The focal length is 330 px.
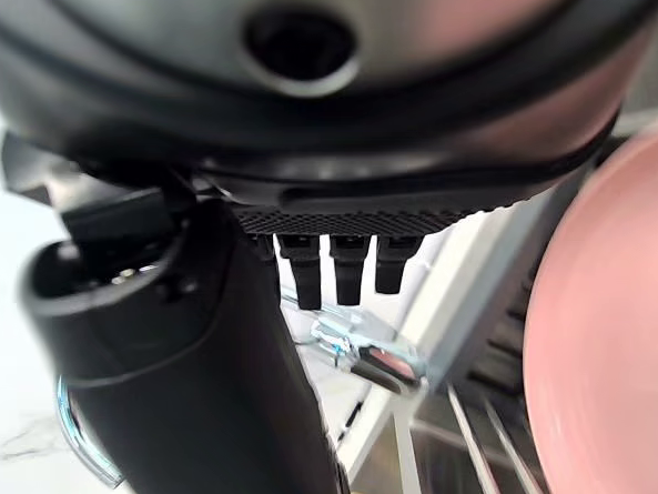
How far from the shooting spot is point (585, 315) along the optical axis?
0.195 metres

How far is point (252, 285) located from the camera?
0.202 feet

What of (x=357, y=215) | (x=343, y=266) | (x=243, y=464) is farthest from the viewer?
(x=343, y=266)

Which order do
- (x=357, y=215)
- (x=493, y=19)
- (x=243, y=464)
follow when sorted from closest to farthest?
(x=493, y=19)
(x=243, y=464)
(x=357, y=215)

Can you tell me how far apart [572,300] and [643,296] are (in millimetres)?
39

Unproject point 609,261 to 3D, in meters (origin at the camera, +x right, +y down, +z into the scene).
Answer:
(0.157, 0.008, 0.184)

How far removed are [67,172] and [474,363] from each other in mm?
301

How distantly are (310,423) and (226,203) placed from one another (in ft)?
0.169

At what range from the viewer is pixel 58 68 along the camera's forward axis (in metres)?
0.043

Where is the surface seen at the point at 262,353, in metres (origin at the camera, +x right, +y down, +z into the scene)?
(-0.012, 0.020, 0.061)

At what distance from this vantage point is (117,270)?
55mm

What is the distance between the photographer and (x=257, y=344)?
60 mm

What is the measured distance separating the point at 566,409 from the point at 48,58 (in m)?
0.255

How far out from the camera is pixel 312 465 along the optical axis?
0.243 feet

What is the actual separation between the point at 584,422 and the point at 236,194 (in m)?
0.226

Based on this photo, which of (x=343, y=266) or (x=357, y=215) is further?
(x=343, y=266)

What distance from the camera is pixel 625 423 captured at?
163 millimetres

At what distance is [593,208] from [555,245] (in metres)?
0.029

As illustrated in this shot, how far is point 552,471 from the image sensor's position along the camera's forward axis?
0.172 m

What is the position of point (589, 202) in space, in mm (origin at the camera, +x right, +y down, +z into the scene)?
(150, -25, 192)

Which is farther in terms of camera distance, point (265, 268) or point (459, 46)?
point (265, 268)

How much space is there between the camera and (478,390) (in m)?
0.279

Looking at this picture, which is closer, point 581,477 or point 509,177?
point 509,177
